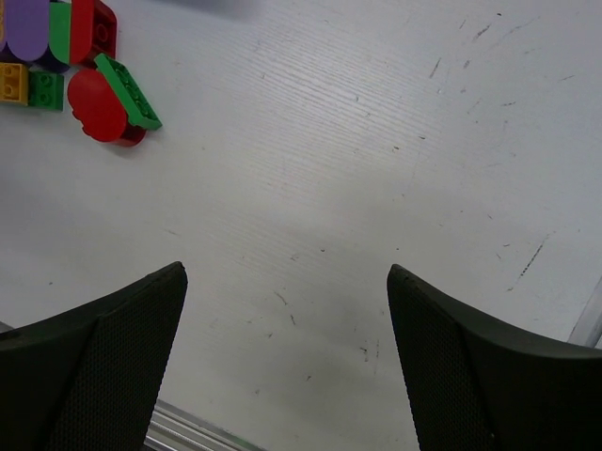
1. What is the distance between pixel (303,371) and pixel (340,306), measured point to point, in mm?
~69 mm.
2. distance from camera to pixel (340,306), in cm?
~32.0 cm.
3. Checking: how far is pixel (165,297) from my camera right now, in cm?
~12.8 cm.
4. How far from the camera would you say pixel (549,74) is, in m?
~0.284 m.
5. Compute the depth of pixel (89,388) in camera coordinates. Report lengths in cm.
~8.3 cm.
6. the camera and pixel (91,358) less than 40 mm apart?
No.
